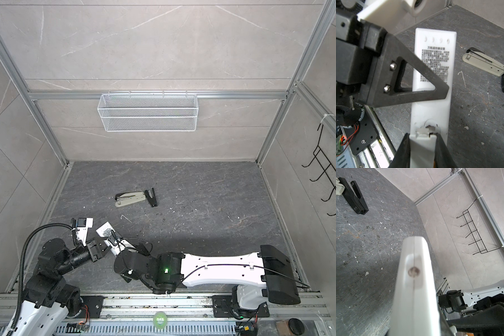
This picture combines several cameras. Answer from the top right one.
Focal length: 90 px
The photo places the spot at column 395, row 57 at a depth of 8.8 centimeters.
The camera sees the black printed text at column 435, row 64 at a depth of 10.7 centimeters.
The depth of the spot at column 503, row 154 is 24.2 centimeters.
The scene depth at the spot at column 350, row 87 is 8.6 centimeters.
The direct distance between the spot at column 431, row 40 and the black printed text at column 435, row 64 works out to 2.5 centimeters.
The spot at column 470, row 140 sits 26.0 centimeters from the camera.
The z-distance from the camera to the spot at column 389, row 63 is 8.7 centimeters.
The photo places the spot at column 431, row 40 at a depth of 10.6 centimeters.
